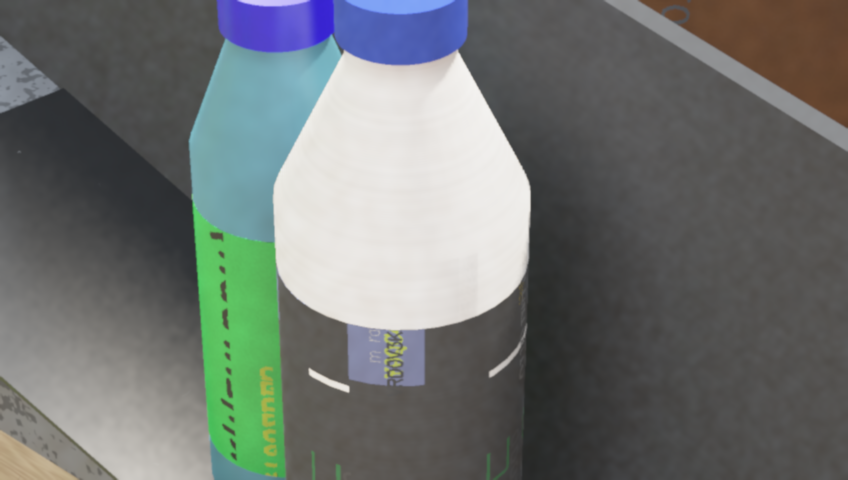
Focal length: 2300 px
Depth ordering question: the spot at column 581, row 384 in front of the spot at column 450, row 281 relative to the camera?

No.

Along the viewing direction, how far away is the spot at column 159, row 108 in m? Digits only.

0.768

the camera and the spot at column 710, row 146 less than 1 metre apart?

Yes.

